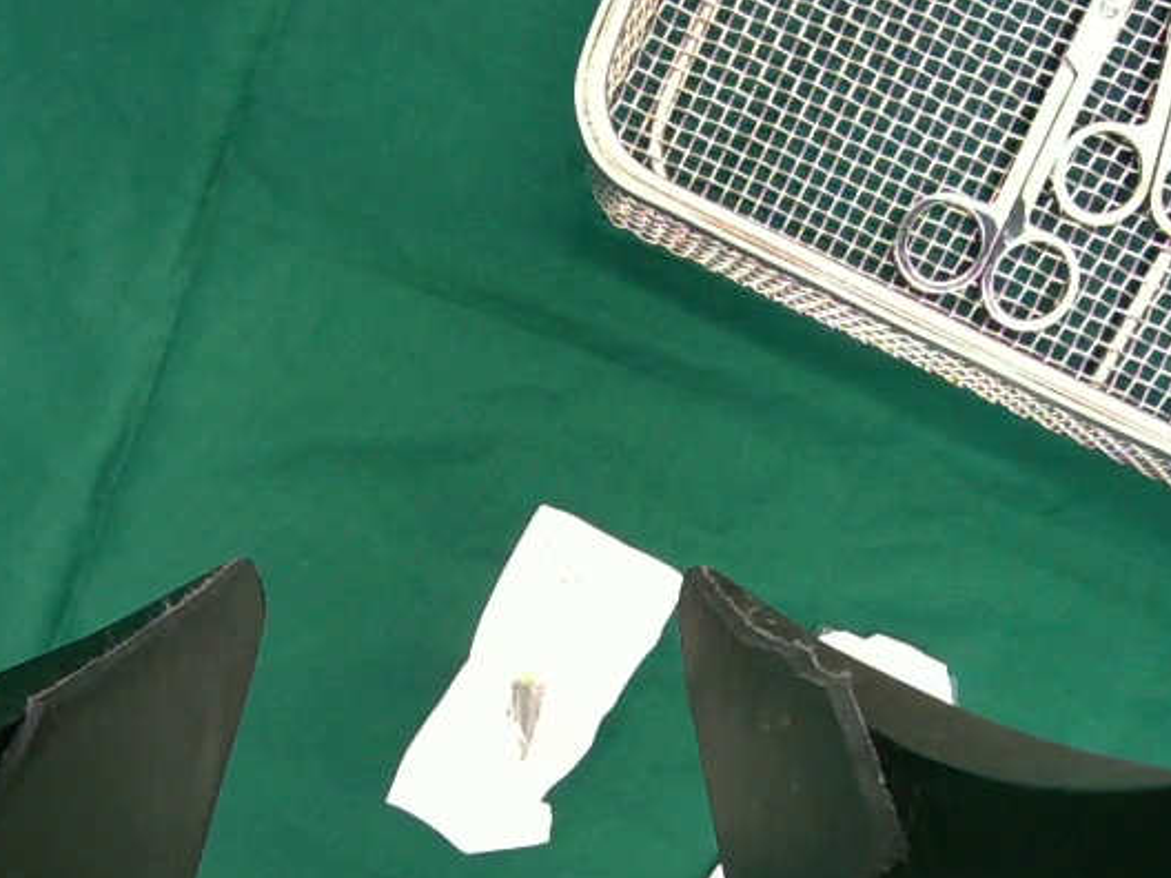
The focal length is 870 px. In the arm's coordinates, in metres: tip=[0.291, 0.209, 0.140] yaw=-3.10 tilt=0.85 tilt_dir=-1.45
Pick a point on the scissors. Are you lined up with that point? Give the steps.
Scissors: pixel (1003, 220)
Spot straight below the gripper: (519, 528)
Error right in the picture ~ 0.139 m
Error up in the picture ~ 0.090 m
Picture right, in the arm's axes = (cos(yaw), sin(yaw)) = (cos(-3.10), sin(-3.10)) = (-0.999, -0.042)
Picture up, in the arm's axes = (-sin(yaw), cos(yaw)) = (0.042, -0.999)
Move = error right * picture right + error up * picture up = 0.139 * (-0.999, -0.042) + 0.090 * (0.042, -0.999) = (-0.135, -0.096) m
Target = tip + move = (0.291, 0.209) + (-0.135, -0.096) = (0.156, 0.113) m
Length of the move = sqrt((-0.135)**2 + (-0.096)**2) = 0.166 m
Lined up (within 0.02 m)? 0.166 >= 0.02, so no
